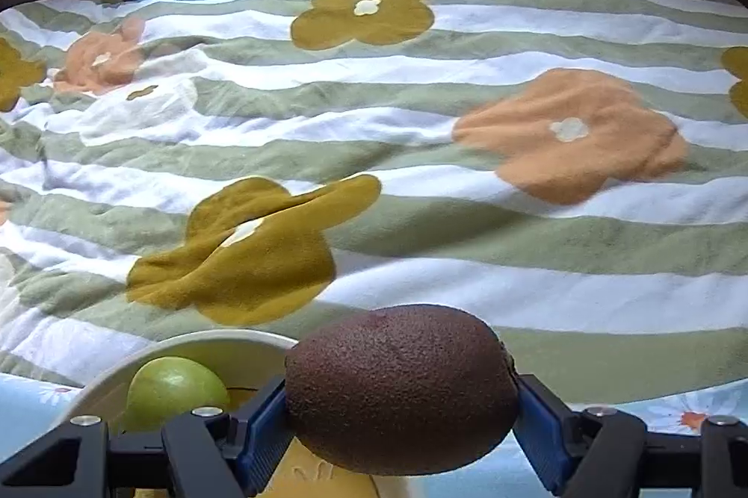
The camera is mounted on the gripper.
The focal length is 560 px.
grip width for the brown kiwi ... 5.2 centimetres
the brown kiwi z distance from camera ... 11.5 centimetres
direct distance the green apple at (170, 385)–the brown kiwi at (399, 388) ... 15.1 centimetres
